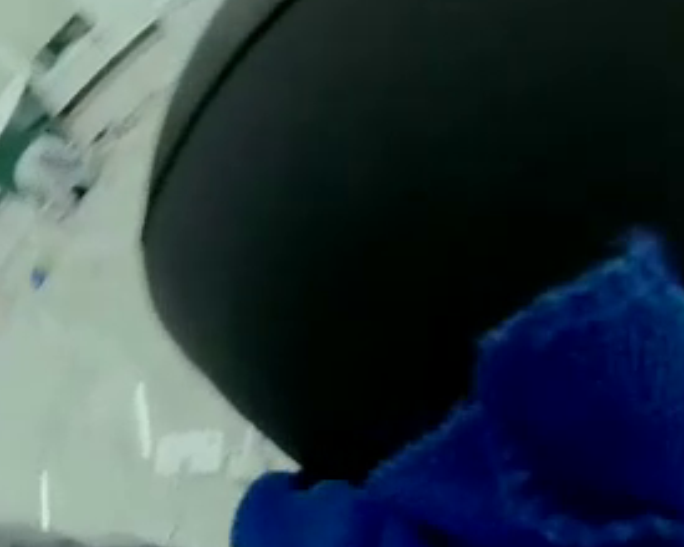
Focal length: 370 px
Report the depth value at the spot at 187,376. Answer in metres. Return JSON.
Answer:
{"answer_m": 0.95}
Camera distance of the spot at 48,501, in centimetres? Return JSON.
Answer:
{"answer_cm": 100}
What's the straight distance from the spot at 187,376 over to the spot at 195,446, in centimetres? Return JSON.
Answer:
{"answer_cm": 20}
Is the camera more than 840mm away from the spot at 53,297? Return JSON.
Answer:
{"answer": true}
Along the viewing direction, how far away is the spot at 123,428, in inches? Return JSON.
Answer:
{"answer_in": 38}
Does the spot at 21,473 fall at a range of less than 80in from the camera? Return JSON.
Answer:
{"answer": true}
